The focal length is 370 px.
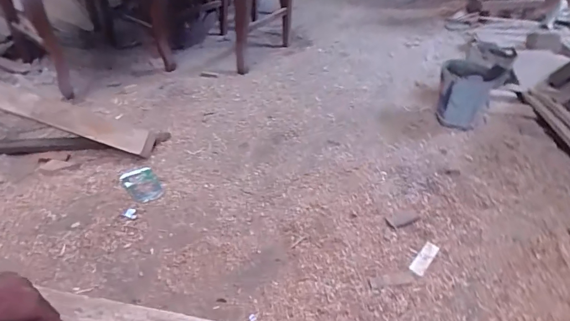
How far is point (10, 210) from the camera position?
2.759 feet

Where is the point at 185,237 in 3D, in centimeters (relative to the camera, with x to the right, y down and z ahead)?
(-20.9, 16.2, 78.0)

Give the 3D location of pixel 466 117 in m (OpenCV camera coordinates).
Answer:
(0.531, -0.127, 1.091)

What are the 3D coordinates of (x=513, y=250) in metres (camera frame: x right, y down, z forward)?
(0.428, 0.169, 0.696)

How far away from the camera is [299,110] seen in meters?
1.216

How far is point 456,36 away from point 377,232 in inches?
70.14

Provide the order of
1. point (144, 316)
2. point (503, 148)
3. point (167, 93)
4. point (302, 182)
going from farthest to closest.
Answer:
point (167, 93) → point (503, 148) → point (302, 182) → point (144, 316)

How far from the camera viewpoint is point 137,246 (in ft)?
2.519

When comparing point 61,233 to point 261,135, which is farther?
point 261,135

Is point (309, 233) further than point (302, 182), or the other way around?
point (302, 182)

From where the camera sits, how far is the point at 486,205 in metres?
0.824

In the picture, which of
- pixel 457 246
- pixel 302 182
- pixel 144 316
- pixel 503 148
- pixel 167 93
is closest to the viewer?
pixel 144 316

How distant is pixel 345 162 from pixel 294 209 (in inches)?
8.39

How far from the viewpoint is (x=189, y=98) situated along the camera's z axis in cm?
127.7

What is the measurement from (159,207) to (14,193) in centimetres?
36.3

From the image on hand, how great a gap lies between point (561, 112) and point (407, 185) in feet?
1.926

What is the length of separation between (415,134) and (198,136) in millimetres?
648

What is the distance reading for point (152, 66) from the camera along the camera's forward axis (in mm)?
1491

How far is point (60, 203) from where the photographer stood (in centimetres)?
85.3

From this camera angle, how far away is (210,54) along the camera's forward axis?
1.695m

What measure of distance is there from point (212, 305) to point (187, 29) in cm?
165.2

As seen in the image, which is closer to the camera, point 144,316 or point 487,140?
point 144,316

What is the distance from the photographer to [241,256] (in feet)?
2.414
